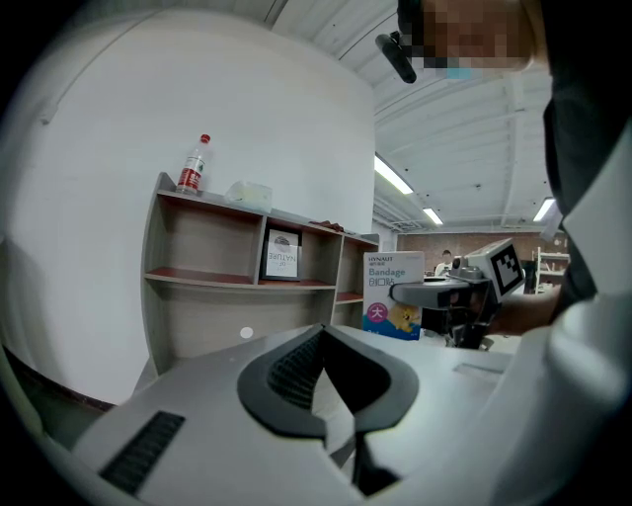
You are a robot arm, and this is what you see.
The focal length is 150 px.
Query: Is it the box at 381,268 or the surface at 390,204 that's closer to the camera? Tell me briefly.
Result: It looks like the box at 381,268 is nearer.
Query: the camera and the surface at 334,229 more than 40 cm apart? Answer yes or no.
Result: Yes
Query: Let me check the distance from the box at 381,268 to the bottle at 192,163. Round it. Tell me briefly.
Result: Roughly 57 cm in a straight line.
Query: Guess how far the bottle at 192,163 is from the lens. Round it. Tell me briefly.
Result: Maybe 33 cm.
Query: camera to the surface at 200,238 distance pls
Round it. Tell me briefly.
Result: 43 cm, roughly.
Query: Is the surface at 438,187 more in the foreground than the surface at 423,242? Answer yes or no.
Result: Yes
